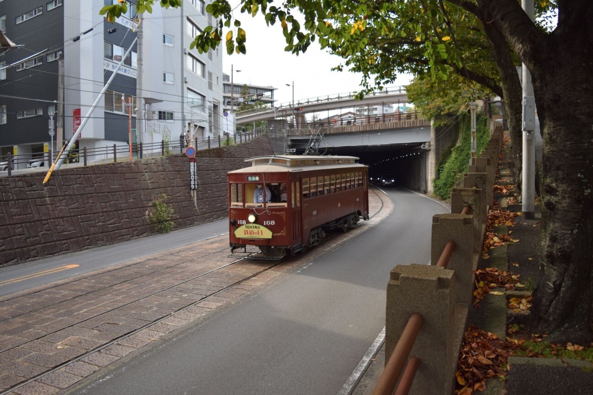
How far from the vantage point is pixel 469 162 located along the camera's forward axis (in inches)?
1152

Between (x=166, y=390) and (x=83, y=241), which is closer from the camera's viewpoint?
(x=166, y=390)

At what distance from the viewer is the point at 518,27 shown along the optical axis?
508 cm

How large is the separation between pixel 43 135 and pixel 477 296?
110ft

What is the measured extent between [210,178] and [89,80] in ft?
33.2

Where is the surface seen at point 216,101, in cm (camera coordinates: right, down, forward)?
(-836, -1002, 4836)

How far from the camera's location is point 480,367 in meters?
4.35

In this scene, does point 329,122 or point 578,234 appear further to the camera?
point 329,122

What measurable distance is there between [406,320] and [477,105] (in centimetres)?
3182

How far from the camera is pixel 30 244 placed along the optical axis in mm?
16442

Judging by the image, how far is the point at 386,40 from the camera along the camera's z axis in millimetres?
14245

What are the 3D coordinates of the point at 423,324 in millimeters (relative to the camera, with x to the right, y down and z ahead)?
(913, 917, 3346)

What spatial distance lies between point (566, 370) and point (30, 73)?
122 ft

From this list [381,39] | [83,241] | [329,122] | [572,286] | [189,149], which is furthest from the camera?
[329,122]

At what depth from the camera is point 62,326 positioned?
26.8 ft

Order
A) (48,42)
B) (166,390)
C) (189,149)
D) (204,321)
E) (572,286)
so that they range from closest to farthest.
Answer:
(572,286), (166,390), (204,321), (189,149), (48,42)

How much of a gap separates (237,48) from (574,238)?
4.65 m

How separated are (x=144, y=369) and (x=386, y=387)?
190 inches

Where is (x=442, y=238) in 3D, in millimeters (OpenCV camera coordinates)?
(1662, 471, 5281)

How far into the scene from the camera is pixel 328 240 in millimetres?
16919

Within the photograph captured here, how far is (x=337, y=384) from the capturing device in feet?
18.9

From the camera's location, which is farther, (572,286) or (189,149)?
(189,149)

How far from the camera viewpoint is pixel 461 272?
5.35 m
